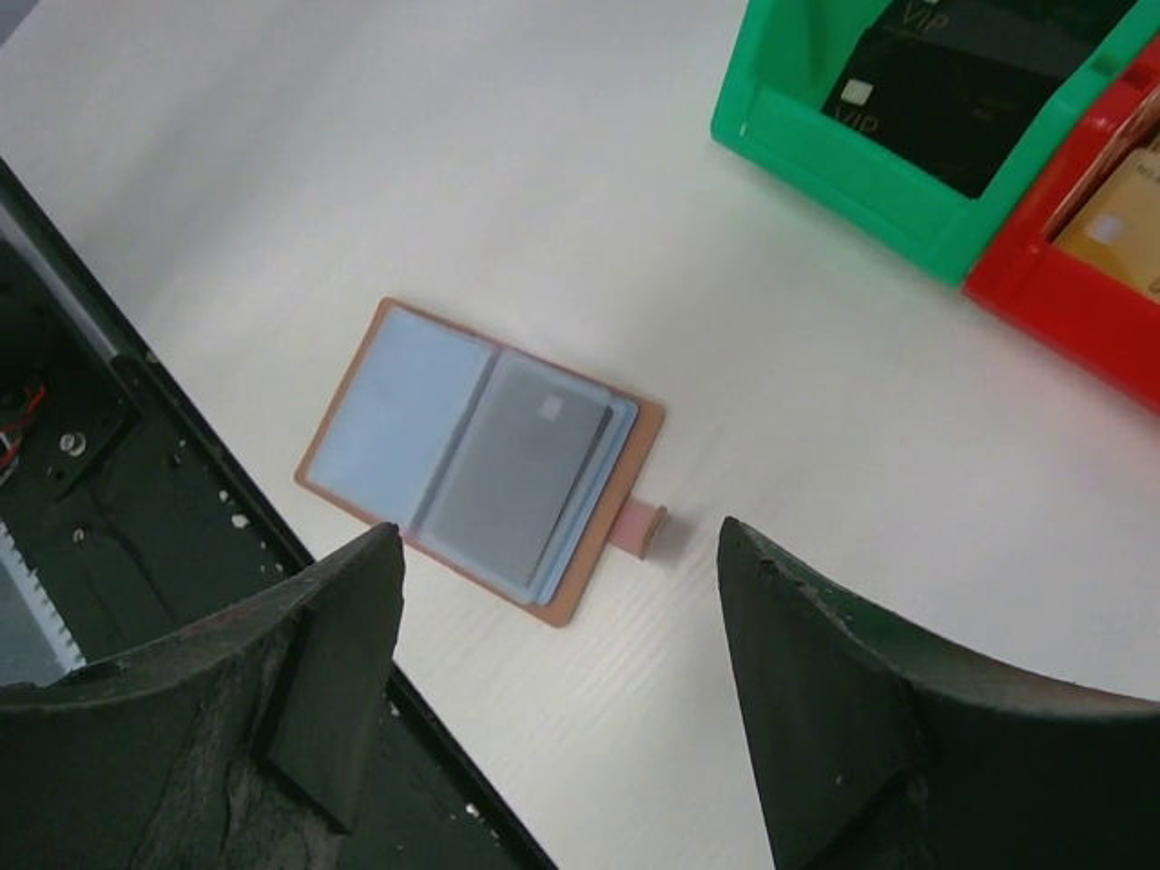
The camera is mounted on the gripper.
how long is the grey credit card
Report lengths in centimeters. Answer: At full length, the grey credit card measures close to 9.5 cm.
